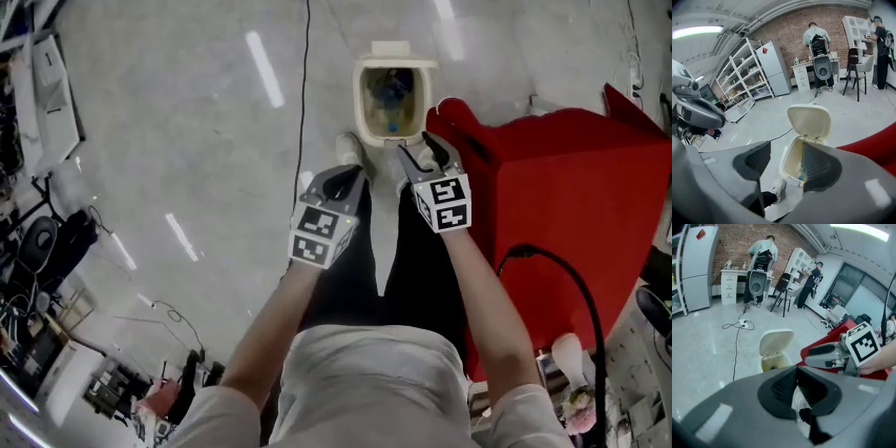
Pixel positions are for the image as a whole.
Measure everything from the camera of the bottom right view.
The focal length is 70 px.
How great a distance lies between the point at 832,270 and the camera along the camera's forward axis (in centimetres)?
156.3

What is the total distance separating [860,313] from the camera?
1539 mm

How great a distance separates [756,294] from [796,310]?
1.467m

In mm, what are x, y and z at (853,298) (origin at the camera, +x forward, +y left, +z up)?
(1591, -2568, 1425)

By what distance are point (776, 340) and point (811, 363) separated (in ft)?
0.740

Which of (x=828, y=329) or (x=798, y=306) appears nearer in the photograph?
(x=828, y=329)

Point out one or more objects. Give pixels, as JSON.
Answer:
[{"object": "fridge", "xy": [697, 268]}]

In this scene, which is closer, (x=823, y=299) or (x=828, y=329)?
(x=828, y=329)

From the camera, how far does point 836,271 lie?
1.493 meters

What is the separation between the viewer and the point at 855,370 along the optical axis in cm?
9.9

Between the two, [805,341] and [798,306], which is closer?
[805,341]

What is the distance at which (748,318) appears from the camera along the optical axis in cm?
124.5

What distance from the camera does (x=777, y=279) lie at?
1.978m

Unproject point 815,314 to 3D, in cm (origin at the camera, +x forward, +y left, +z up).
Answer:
(265.9, -131.2, 92.4)

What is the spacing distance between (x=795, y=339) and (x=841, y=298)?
271.1cm

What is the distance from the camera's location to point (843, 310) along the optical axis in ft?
5.841

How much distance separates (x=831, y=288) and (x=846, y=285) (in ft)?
2.220

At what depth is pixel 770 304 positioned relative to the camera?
1.950 meters
